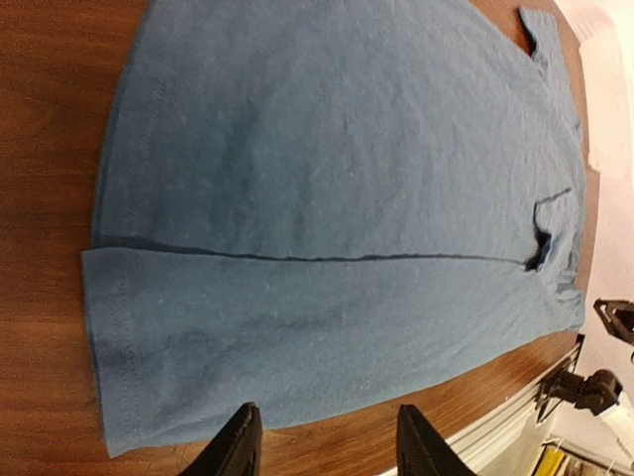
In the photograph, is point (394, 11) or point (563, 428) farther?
point (563, 428)

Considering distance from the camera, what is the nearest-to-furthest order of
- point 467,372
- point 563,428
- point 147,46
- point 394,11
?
1. point 147,46
2. point 394,11
3. point 467,372
4. point 563,428

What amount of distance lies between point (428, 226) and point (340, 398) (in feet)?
0.458

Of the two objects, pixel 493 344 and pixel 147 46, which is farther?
pixel 493 344

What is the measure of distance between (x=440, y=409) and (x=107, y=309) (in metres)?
0.311

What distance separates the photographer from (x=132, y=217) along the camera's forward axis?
0.132 meters

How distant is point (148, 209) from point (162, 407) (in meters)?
0.102

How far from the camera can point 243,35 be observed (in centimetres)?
14.8

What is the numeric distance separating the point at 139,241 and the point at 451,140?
0.757 feet

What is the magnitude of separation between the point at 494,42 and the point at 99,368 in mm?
425

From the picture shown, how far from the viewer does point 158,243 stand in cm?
14.1

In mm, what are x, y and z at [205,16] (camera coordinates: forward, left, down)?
(135, 61, -119)

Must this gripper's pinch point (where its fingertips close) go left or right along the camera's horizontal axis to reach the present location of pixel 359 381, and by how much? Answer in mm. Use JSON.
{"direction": "right", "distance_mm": 23}

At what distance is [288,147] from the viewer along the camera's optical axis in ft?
0.565

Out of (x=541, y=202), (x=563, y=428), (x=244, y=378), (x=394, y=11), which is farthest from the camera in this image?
(x=563, y=428)

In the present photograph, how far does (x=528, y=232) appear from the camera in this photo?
0.346 m

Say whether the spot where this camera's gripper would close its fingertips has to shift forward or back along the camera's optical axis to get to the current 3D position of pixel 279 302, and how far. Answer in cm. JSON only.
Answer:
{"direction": "forward", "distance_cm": 8.7}

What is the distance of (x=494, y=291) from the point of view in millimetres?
311

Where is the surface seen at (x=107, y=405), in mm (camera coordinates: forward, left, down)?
(131, 110, 79)

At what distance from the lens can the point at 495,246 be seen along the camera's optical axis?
304 mm

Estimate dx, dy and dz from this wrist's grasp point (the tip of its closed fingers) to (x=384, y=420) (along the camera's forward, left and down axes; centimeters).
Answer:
(16.1, -4.9, 9.4)

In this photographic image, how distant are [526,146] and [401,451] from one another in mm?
365

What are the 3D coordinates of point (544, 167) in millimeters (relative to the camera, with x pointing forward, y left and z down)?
(361, -285, -105)

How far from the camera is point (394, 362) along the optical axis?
239 mm

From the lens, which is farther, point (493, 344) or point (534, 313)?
point (534, 313)

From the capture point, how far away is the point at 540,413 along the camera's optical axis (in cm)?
55.2

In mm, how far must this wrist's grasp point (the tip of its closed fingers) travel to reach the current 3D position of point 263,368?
94
